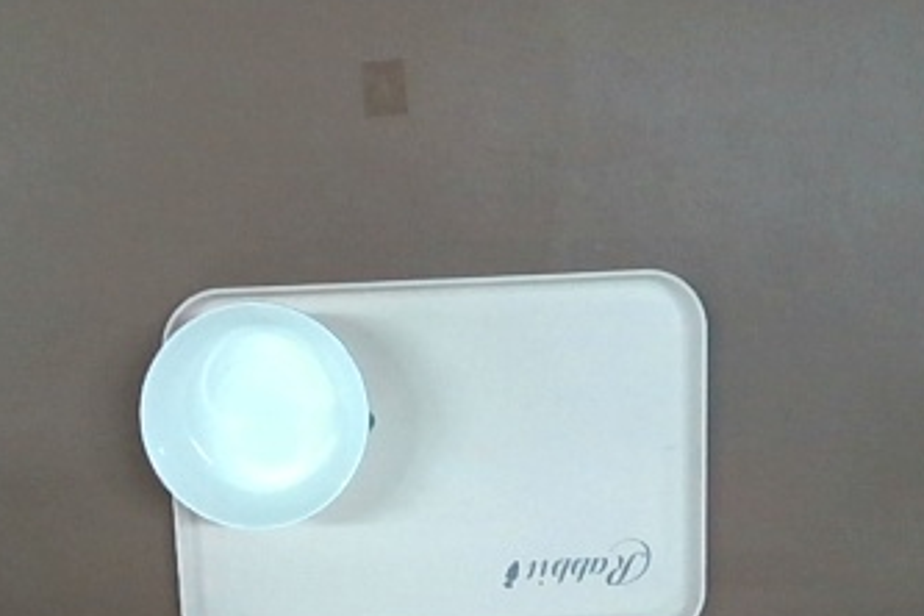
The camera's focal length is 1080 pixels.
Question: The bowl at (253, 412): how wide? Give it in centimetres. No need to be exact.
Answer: Approximately 12 centimetres.

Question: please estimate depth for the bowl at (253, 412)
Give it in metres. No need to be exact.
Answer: It's roughly 0.60 metres from the lens.

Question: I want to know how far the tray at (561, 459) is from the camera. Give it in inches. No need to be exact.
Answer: It's roughly 24 inches from the lens.

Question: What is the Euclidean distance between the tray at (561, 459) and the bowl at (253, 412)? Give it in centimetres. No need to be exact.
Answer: ~18 centimetres

